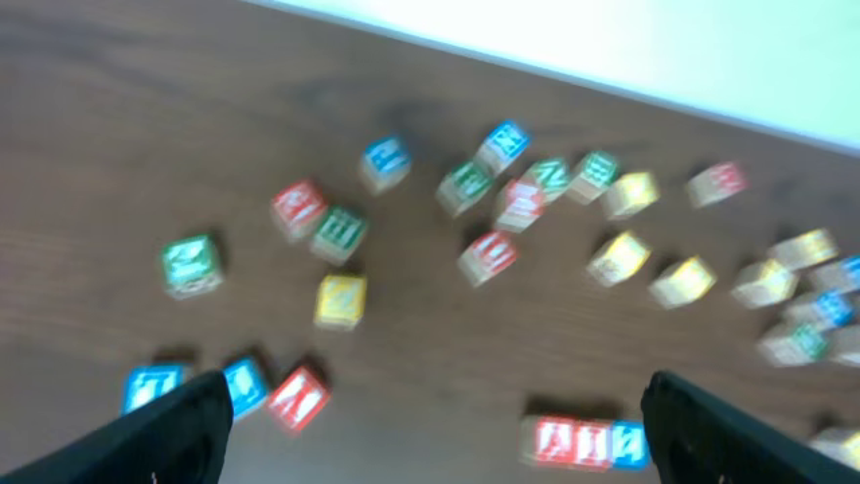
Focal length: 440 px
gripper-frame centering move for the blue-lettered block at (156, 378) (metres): left by 0.178 / down by 0.129
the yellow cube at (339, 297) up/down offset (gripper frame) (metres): down by 0.105
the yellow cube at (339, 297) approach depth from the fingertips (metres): 0.199
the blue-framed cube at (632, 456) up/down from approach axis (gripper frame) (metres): down by 0.218
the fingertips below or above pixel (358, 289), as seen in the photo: below
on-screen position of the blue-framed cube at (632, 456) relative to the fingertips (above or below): below
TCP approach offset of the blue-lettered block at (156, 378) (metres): 0.141
